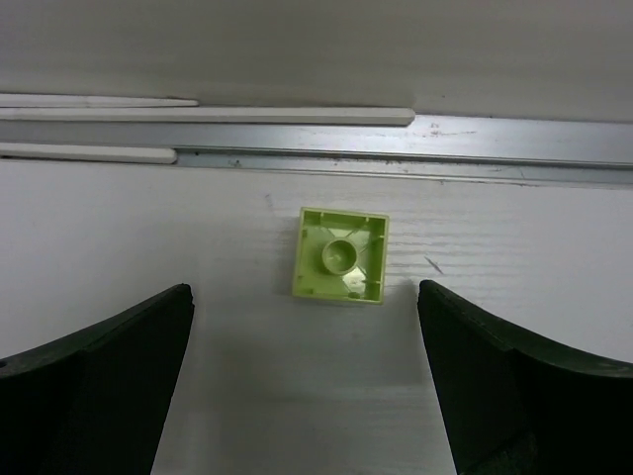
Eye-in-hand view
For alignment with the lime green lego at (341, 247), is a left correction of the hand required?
No
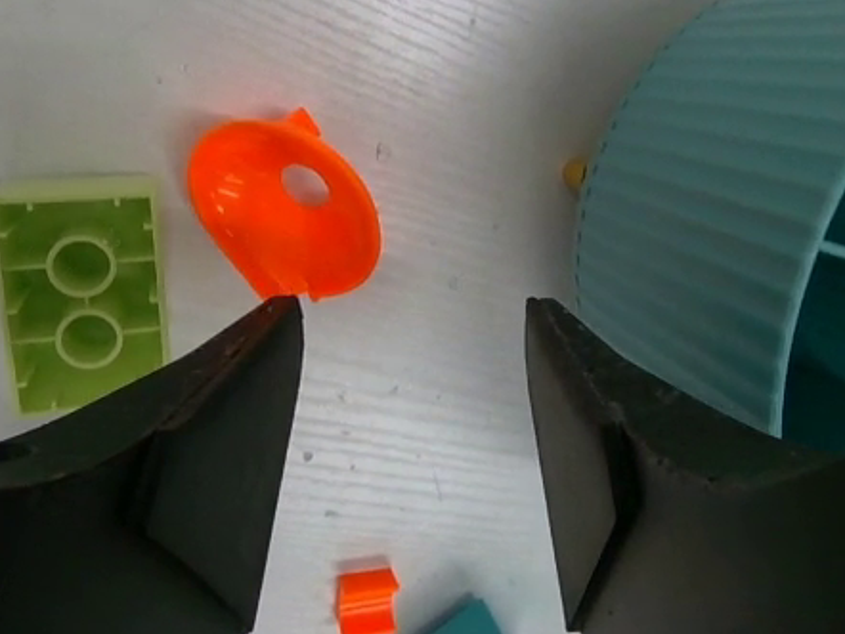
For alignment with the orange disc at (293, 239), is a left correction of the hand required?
Yes
